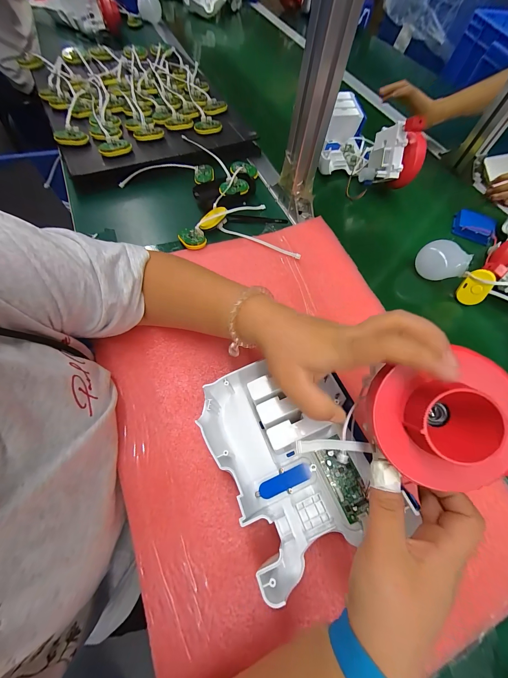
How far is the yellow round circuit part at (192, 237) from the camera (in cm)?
41.2
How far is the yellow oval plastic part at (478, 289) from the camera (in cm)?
39.2
